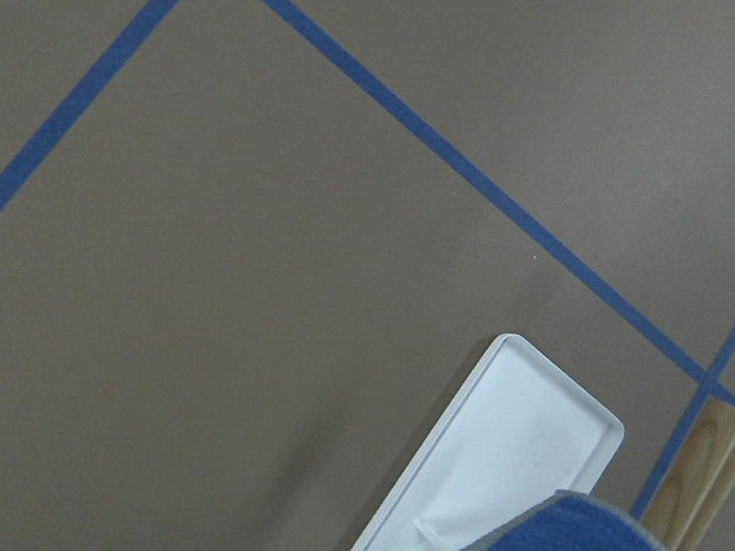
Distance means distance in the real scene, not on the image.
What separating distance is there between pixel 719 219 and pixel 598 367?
13.4cm

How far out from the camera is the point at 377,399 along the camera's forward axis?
31.9 cm

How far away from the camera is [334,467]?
312 mm

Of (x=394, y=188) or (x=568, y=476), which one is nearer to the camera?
(x=394, y=188)

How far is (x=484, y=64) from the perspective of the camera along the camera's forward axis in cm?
33.3

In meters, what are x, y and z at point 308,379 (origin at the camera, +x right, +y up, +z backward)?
(-0.032, -0.056, -0.308)

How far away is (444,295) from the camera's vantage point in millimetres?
329

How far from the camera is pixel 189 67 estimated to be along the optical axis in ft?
0.942

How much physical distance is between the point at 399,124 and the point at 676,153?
7.48 inches

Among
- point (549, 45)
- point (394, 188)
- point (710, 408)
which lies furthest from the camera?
point (549, 45)

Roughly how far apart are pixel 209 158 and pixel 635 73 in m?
0.268

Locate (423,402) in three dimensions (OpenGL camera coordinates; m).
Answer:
(0.032, -0.072, -0.326)

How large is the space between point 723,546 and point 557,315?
0.211m

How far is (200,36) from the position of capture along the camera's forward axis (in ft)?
0.945

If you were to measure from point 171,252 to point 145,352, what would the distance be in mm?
51

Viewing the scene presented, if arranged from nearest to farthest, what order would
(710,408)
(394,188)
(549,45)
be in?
1. (710,408)
2. (394,188)
3. (549,45)

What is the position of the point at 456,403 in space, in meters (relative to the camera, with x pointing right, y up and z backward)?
(0.051, -0.074, -0.331)

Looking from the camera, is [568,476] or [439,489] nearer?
[439,489]

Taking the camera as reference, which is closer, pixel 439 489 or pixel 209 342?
pixel 209 342

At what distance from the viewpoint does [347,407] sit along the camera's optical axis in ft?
1.030

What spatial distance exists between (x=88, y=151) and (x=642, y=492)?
15.07 inches

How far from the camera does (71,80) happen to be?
0.272 metres

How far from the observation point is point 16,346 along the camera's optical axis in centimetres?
26.7
